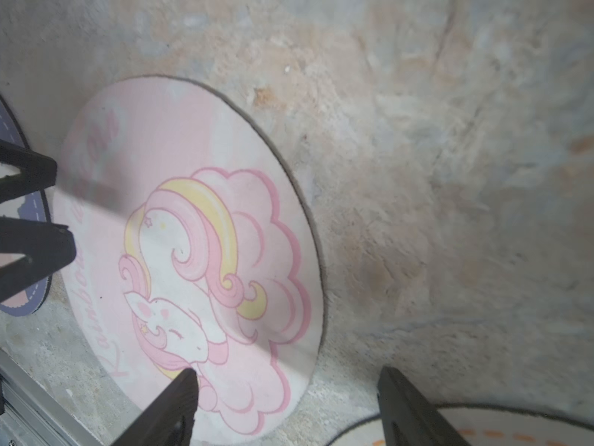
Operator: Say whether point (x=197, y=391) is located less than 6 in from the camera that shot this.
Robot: yes
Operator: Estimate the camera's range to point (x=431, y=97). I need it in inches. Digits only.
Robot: 3.1
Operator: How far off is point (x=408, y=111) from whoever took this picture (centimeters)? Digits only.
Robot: 8.0
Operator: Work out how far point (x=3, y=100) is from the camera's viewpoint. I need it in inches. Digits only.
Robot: 6.4
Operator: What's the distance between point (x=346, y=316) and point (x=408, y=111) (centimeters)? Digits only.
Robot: 7.1
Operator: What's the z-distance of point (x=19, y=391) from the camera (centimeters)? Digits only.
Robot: 22.8
